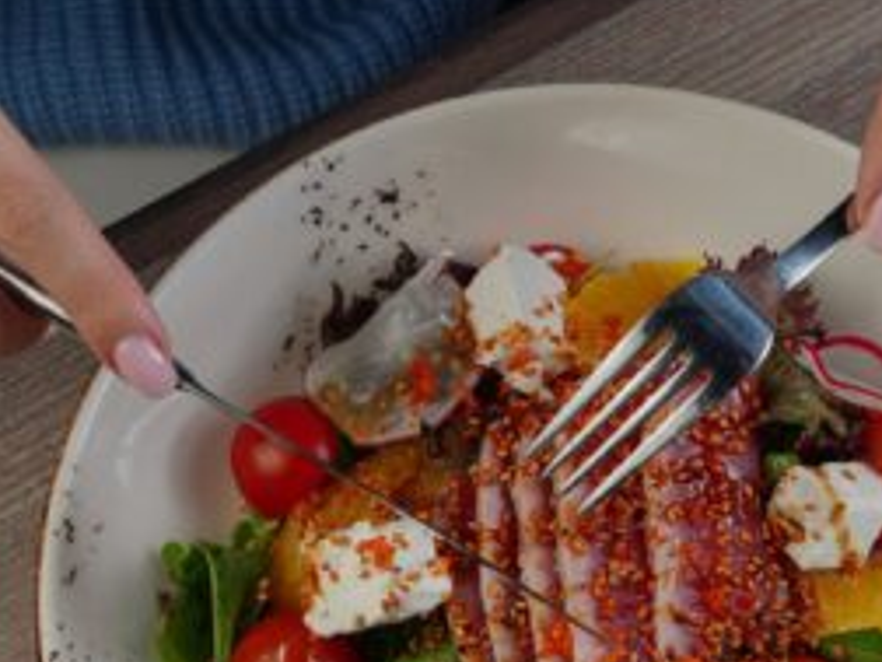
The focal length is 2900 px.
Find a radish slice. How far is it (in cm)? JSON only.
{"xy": [400, 362], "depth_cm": 69.2}
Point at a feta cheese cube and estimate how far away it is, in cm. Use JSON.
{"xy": [372, 576], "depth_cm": 66.5}
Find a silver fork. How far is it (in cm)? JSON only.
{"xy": [708, 331], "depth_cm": 65.2}
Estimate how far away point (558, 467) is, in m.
0.683
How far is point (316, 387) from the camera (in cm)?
70.1
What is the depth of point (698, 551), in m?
0.689
